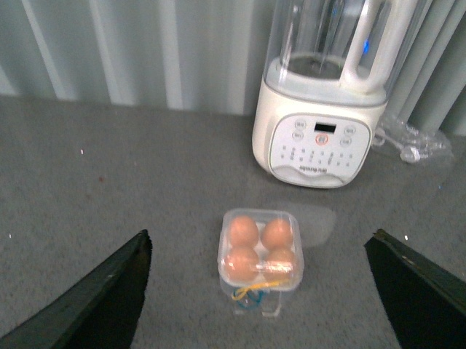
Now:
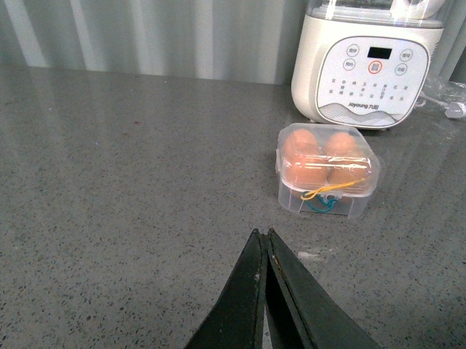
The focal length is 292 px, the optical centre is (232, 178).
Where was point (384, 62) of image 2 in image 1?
[329, 136]
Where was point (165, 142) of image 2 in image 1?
[126, 207]
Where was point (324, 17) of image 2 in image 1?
[275, 89]
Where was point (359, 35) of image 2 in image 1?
[306, 112]
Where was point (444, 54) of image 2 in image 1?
[404, 94]
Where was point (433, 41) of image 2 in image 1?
[375, 119]
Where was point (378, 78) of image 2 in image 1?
[325, 149]
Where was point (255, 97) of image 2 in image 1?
[221, 136]
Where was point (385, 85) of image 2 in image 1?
[332, 154]
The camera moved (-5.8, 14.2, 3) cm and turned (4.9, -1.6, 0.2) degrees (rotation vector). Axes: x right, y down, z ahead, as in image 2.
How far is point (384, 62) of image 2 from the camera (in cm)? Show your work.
Same point in image 1: (329, 136)
Lens distortion: small
With the camera's turn undone = (329, 136) rotated by (-4.9, 1.6, -0.2) degrees = (337, 161)
Disparity in y = 161 - 62 = 99 px
Pixels from centre = 161 - 178 = -17 px
Depth = (focal length × move down - pixels from centre × move ahead) / disparity = (292 × 14.2 - (-17) × 3) / 99 = (4146.4 - (-51)) / 99 = 4197.4 / 99 = 42.4 cm
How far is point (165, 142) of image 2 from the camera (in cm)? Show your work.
Same point in image 1: (126, 207)
Lens distortion: small
With the camera's turn undone = (126, 207) rotated by (-4.9, 1.6, -0.2) degrees = (134, 232)
Disparity in y = 232 - 142 = 90 px
Pixels from centre = 232 - 178 = 54 px
Depth = (focal length × move down - pixels from centre × move ahead) / disparity = (292 × 14.2 - 54 × 3) / 90 = (4146.4 - 162) / 90 = 3984.4 / 90 = 44.3 cm
